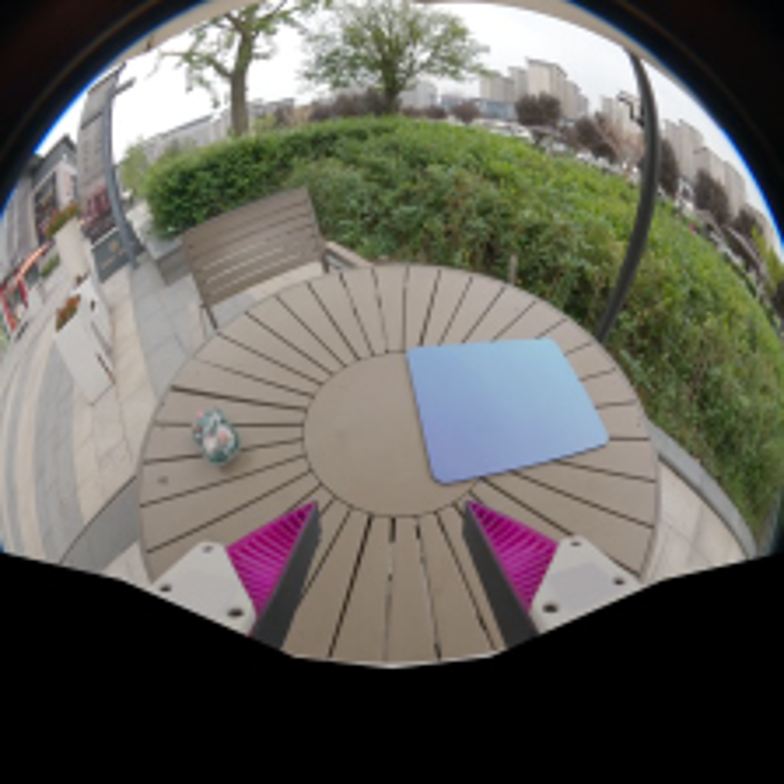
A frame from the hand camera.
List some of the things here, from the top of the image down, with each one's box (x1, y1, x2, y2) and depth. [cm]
1. brown wooden chair: [182, 189, 329, 329], 85.1 cm
2. blue mouse pad: [406, 340, 609, 483], 39.8 cm
3. small teal figurine: [192, 410, 242, 466], 35.4 cm

